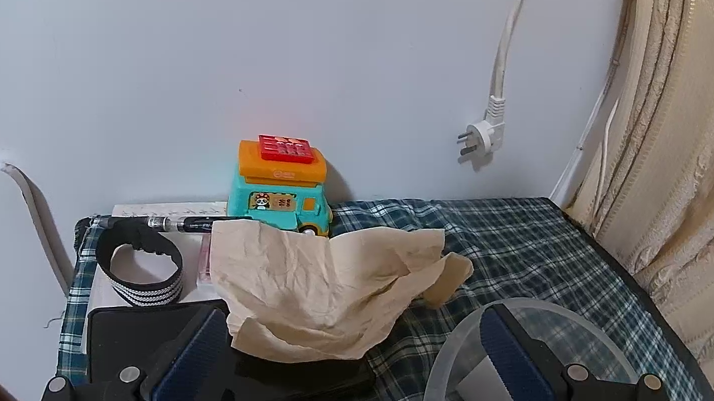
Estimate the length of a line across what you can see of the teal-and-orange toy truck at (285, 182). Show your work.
True size ≈ 6.7 cm
Edges: (235, 173), (324, 190)
Size in pixels = √((324 − 235)² + (190 − 173)²) = 91 px
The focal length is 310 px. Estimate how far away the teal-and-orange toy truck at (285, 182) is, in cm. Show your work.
Distance = focal length × true size / size in pixels = 310 × 6.7 / 91 = 22.8 cm
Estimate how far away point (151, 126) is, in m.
0.197
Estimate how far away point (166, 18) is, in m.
0.153
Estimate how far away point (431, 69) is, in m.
0.259
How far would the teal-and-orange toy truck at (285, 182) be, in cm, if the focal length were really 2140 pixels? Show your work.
Distance = focal length × true size / size in pixels = 2140 × 6.7 / 91 = 157.6 cm
